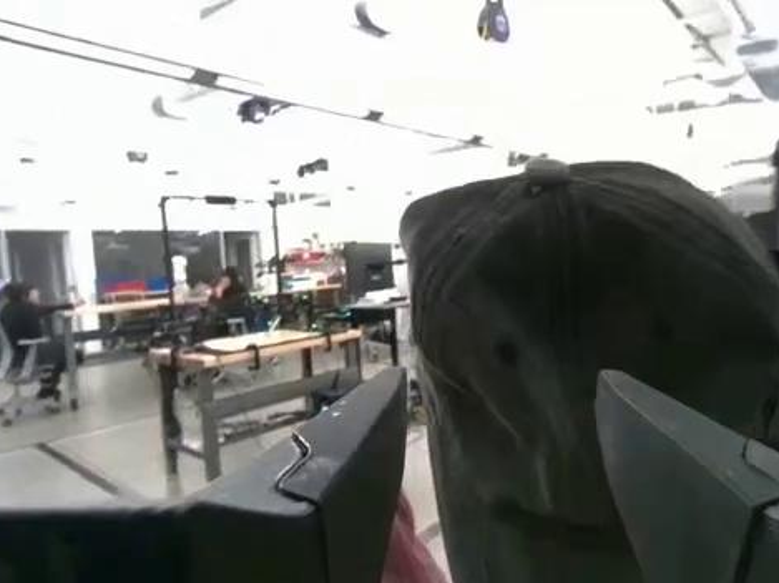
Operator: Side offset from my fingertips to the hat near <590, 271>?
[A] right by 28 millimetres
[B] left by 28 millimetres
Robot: A
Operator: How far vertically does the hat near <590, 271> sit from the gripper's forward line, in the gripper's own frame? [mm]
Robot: up by 8 millimetres
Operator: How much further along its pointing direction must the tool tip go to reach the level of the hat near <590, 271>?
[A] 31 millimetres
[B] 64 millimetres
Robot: B
